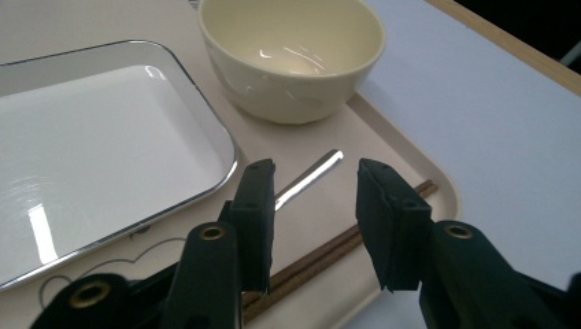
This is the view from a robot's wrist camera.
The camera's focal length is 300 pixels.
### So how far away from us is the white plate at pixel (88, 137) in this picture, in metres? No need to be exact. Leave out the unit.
0.19

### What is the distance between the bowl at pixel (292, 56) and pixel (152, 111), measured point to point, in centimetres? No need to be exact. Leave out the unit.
12

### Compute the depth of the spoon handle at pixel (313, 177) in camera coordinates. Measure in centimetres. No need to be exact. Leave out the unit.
20

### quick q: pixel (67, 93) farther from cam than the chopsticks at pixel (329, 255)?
yep

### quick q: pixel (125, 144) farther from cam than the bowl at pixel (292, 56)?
nope

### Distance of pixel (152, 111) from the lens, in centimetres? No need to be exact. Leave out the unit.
21

